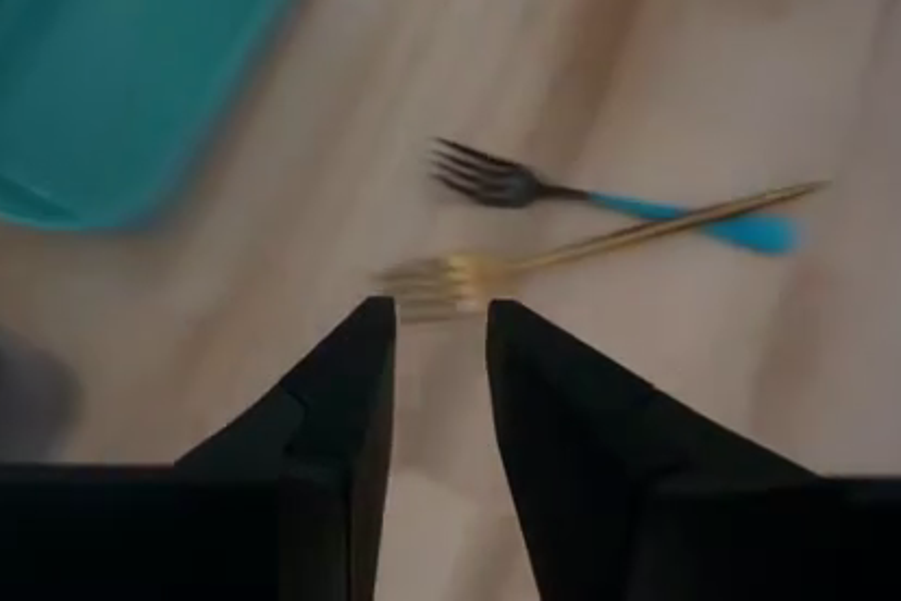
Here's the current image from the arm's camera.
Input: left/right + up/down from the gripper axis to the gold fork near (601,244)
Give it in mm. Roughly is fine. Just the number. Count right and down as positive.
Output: [85, 65]
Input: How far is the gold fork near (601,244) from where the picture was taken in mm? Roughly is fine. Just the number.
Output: 317
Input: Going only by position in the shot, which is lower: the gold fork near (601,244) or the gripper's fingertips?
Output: the gripper's fingertips
